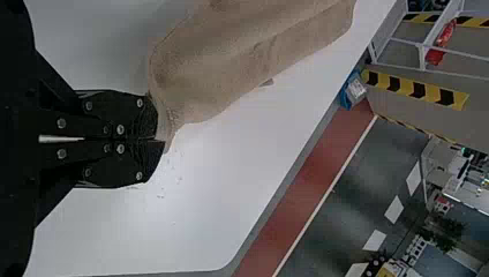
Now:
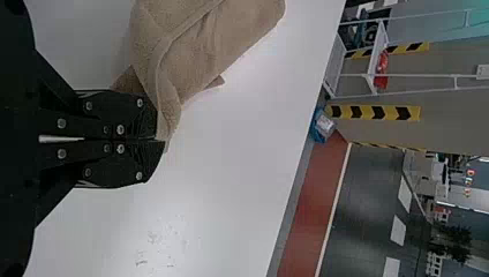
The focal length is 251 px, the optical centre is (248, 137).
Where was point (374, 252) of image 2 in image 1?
[365, 222]
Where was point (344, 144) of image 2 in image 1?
[369, 115]
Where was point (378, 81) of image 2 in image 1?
[432, 55]
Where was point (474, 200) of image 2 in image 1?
[483, 201]
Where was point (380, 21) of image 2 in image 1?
out of view
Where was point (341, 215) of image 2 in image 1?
[345, 182]
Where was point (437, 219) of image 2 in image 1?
[437, 209]
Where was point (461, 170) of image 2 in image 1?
[483, 170]
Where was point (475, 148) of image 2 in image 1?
out of view
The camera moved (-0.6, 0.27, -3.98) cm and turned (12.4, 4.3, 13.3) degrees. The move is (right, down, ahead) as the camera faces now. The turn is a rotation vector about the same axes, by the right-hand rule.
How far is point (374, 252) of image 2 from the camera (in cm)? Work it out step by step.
Match in image 1: (365, 222)
Lens distortion: small
With the camera's turn undone = (365, 222) rotated by (-12.4, -4.3, -13.3) degrees = (376, 253)
Parallax in x = 376 − 374 = 2 px, too small to triangulate
Depth ≈ 457.7 cm
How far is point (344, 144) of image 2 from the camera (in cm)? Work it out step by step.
Match in image 1: (369, 115)
Lens distortion: small
With the camera's turn undone = (369, 115) rotated by (-12.4, -4.3, -13.3) degrees = (344, 145)
Parallax in y = 145 − 144 = 1 px, too small to triangulate
Depth ≈ 302.8 cm
